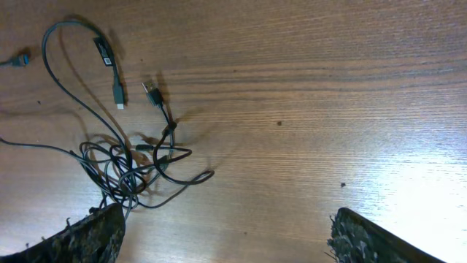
Question: L/R offset to the small plug @ [153, 92] from the tips? Tell me briefly.
Answer: Should be 3.7 inches to the left.

Question: How far forward of the tool tip is the small plug @ [153, 92], along the tool axis? Tell me briefly.
Answer: About 7.9 inches along the axis.

